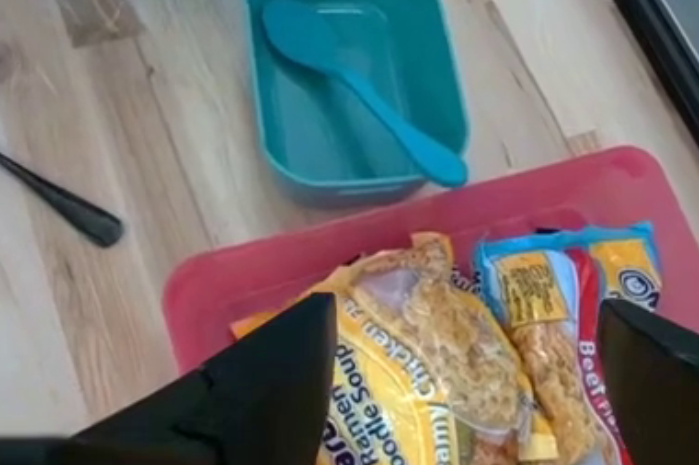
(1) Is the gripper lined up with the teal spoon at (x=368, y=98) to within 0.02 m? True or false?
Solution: False
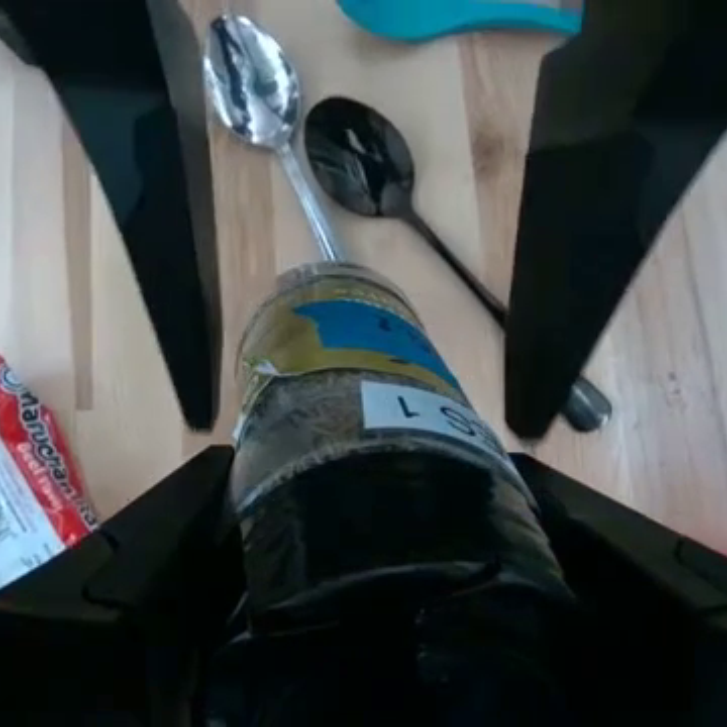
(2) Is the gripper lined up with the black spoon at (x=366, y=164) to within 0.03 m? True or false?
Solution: False
